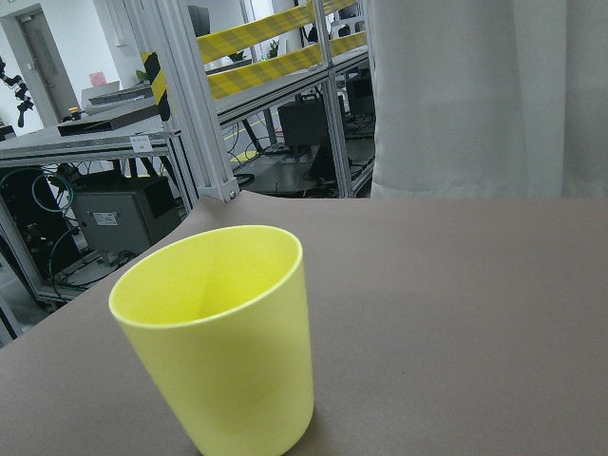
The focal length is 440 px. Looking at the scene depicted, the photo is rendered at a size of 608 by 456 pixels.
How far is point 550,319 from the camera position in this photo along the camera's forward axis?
242 mm

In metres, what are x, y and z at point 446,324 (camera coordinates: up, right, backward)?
(-0.055, 0.083, -0.255)

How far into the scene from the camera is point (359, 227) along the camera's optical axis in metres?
0.40

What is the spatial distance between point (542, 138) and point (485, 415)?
29.12 inches

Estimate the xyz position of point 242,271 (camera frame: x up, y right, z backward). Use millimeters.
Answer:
(-22, -32, -229)

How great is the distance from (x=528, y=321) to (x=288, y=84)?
1742mm

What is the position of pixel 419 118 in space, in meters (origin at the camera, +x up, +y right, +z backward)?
(0.241, 0.249, -0.953)

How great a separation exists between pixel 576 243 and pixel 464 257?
7.5 cm

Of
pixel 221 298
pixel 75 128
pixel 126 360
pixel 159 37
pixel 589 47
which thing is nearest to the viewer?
pixel 221 298

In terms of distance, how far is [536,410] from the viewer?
19.1cm

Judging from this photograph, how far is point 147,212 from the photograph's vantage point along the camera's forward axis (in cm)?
192.8

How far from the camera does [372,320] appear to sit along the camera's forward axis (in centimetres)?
27.2

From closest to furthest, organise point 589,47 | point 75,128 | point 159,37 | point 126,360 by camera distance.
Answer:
point 126,360 < point 159,37 < point 589,47 < point 75,128

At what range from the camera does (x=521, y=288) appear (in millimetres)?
272

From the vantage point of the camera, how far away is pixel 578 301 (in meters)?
0.25

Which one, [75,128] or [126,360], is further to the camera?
[75,128]

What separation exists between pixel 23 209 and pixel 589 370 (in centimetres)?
235.5

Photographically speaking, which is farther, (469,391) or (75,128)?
(75,128)

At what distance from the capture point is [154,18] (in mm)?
417

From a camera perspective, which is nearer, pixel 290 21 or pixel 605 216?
pixel 605 216

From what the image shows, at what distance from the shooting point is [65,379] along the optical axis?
0.28 meters

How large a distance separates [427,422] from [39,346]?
0.27 meters

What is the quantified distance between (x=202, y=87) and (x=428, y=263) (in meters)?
0.29
